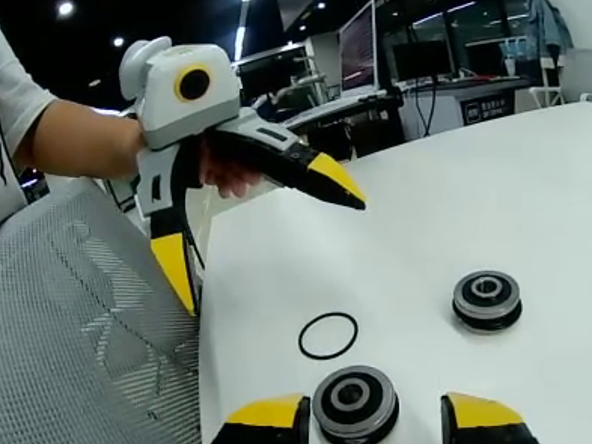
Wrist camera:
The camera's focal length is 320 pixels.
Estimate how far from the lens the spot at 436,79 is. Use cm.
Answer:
236.6 centimeters.
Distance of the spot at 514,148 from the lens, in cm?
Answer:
42.6 centimeters.
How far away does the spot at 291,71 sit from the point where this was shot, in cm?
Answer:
391.3 centimeters.
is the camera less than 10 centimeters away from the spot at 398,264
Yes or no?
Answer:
No.
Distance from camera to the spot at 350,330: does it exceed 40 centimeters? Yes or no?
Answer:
No.
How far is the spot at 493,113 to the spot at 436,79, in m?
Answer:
0.749 meters.
